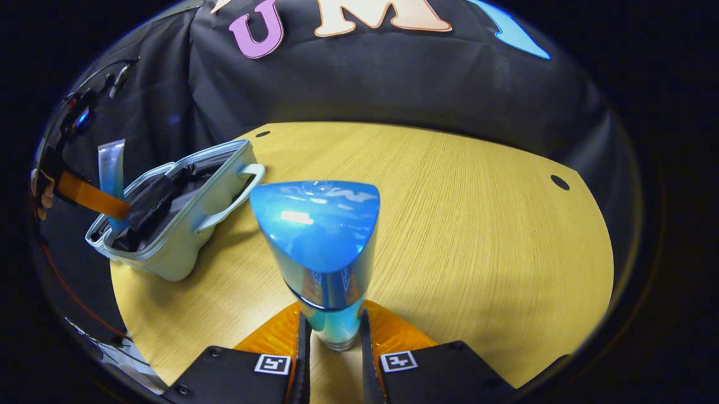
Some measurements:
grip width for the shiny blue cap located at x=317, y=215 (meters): 0.032
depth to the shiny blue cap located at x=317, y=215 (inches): 2.5
